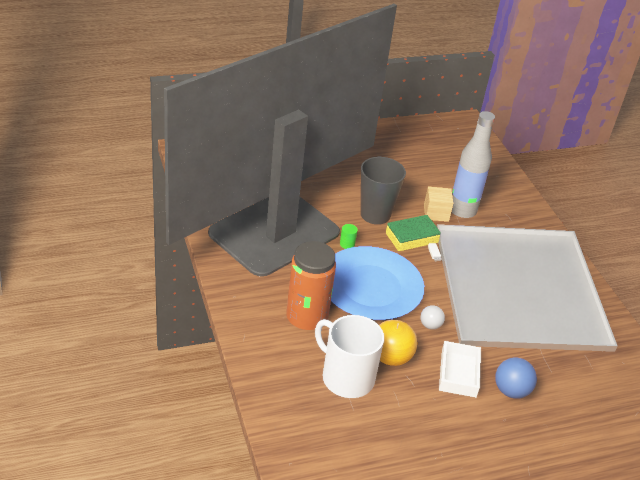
1. How distant is the tray near (522, 289) from the cylinder near (348, 236)?
[A] 4.4 feet
[B] 2.2 feet
[C] 0.6 feet
[D] 1.1 feet
D
2. Looking at this photo, what's the depth of the monitor near (272, 138)?
[A] 5.3 feet
[B] 3.0 feet
[C] 1.0 feet
[D] 1.7 feet
A
3. For a 0.5 feet opening, is the cup near (377, 193) narrow enough?
[A] No
[B] Yes
B
4. Estimate the physical length of the cup near (377, 193) from the picture.
[A] 0.9 feet
[B] 0.1 feet
[C] 0.4 feet
[D] 0.2 feet
C
